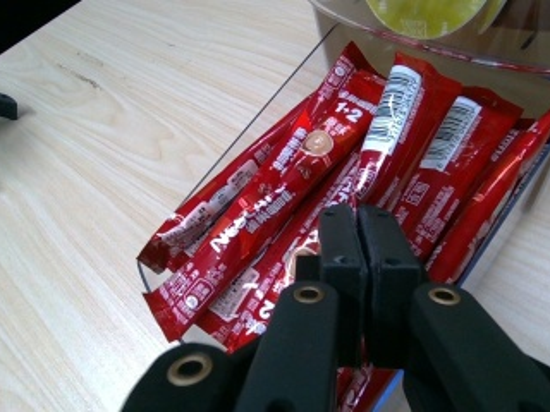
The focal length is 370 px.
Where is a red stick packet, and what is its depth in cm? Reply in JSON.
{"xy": [301, 160], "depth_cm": 15.9}
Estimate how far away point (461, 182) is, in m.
0.139
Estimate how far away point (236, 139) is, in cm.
28.2
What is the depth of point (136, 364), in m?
0.205
